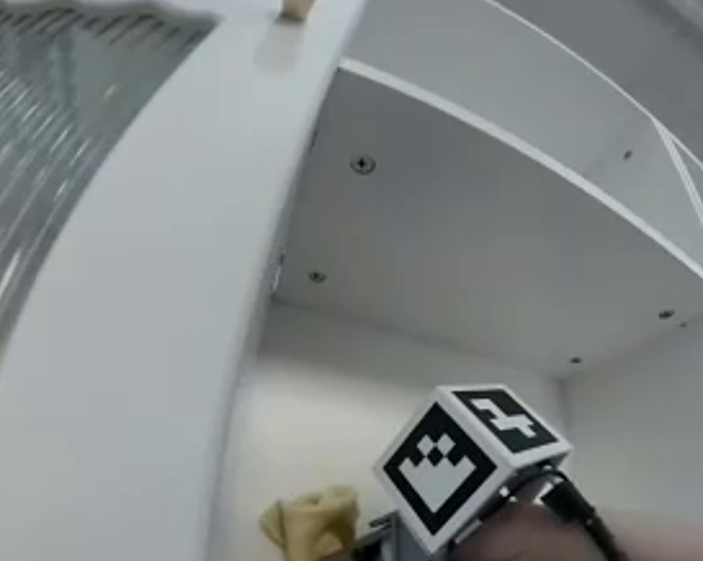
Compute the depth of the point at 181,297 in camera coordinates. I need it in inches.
About 4.0 in.
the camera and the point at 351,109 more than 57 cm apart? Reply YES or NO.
NO
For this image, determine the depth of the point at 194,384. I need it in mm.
89 mm or so.
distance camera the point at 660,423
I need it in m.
I'd estimate 0.299 m.
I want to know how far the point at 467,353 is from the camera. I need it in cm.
Looks like 43.3 cm.
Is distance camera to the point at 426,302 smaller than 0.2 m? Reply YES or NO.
NO
